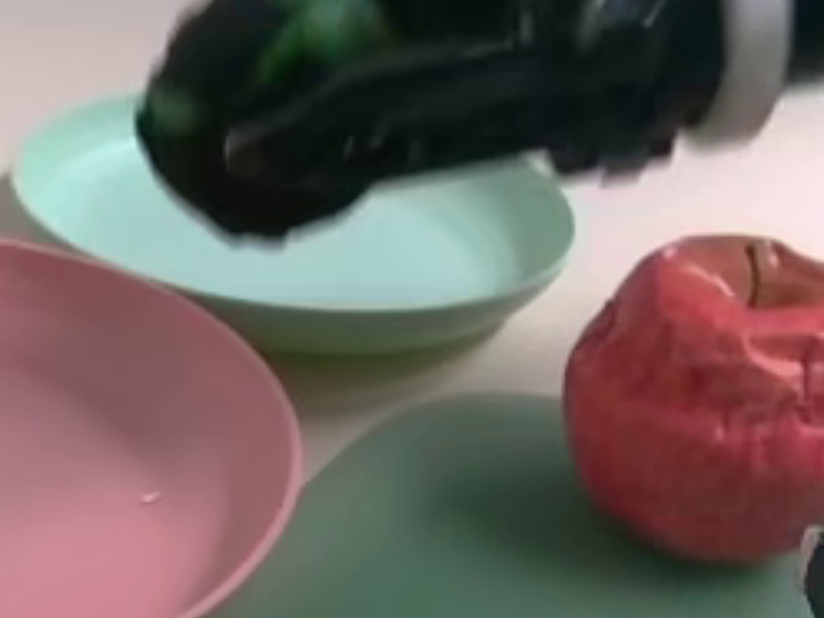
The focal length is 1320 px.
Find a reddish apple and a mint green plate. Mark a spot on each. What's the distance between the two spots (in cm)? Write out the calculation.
Reddish apple: pixel (735, 387), depth ≈ 28.0 cm
Mint green plate: pixel (423, 270), depth ≈ 43.9 cm
Gap across the image ≈ 6.5 cm
Depth gap = 43.9 - 28.0 = 15.9 cm
Straight-line distance = √(gap across the image² + depth gap²) = √(6.5² + 15.9²) = 17.2 cm
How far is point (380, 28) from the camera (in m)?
0.270
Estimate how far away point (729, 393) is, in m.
0.281
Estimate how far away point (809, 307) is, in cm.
28.8
